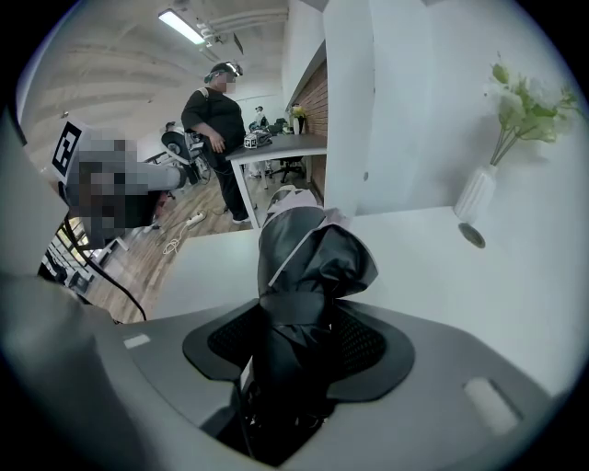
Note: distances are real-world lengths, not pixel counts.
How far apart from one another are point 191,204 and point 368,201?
103.94 inches

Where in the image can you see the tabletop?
[442, 285]

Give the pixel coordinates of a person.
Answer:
[216,120]

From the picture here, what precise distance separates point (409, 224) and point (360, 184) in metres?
0.247

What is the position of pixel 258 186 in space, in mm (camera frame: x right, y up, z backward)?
(-666, 809, -2316)

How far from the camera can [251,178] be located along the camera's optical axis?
2636 mm

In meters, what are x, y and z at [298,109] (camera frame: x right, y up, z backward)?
(0.029, 1.510, -1.365)

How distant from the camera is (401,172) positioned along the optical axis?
35.2cm

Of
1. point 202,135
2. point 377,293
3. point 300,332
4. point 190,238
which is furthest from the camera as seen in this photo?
point 202,135

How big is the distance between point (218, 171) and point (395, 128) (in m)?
1.256

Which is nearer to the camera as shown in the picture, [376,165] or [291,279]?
[291,279]

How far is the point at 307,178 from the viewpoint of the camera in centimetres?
220.0

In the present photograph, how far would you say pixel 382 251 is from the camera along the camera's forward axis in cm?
16.2

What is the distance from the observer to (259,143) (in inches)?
36.69

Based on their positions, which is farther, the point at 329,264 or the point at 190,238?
the point at 190,238

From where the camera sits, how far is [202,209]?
188.0 cm

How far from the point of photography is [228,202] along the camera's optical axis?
1.324 m

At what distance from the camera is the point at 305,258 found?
9.7 cm

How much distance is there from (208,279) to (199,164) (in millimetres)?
4094
